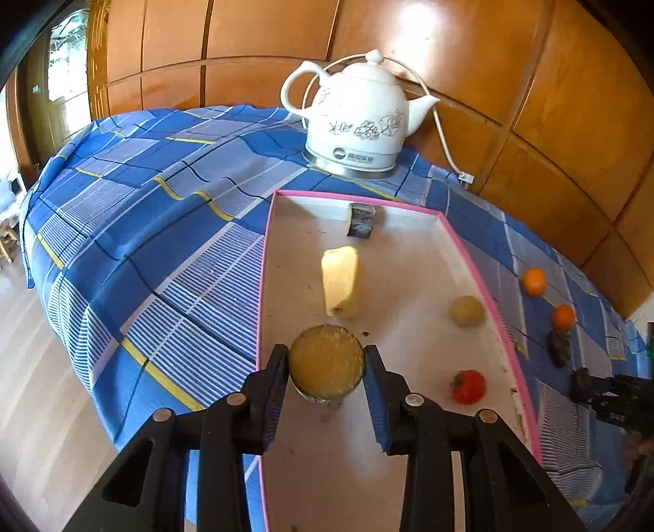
the spot at column 121, row 259 range from camera:
15.2 centimeters
the spot at column 291, row 159 camera depth:
33.9 centimeters
the spot at column 262, row 235 distance from viewpoint:
22.7 centimeters
depth at the spot at column 133, row 176:
27.5 centimeters
the spot at column 414, row 417 depth estimate:
6.8 centimeters
depth to the spot at column 418, row 378:
16.1 centimeters
measured distance the spot at column 121, row 259 to the spot at column 291, row 159:
27.6 centimeters
